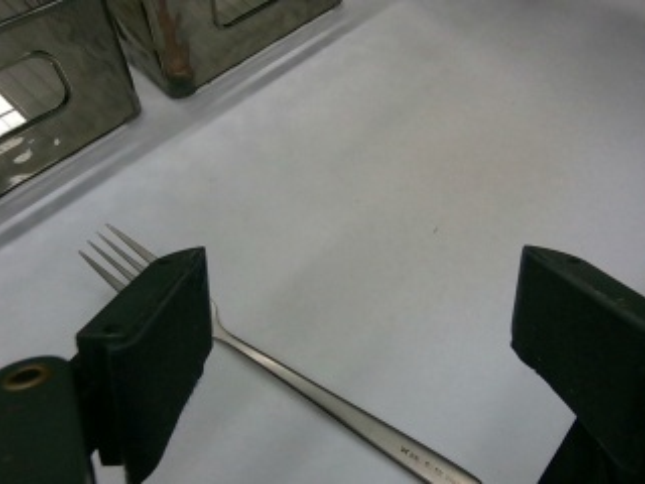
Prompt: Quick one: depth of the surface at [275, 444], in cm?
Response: Roughly 17.6 centimetres from the viewpoint.

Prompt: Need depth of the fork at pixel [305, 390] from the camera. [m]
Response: Roughly 0.185 metres from the viewpoint.

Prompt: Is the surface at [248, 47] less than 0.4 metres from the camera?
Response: Yes

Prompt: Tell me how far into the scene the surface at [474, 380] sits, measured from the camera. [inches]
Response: That's 7.7 inches.

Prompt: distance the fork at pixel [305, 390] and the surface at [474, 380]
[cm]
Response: roughly 7.7 centimetres

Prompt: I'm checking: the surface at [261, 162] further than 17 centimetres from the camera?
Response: Yes

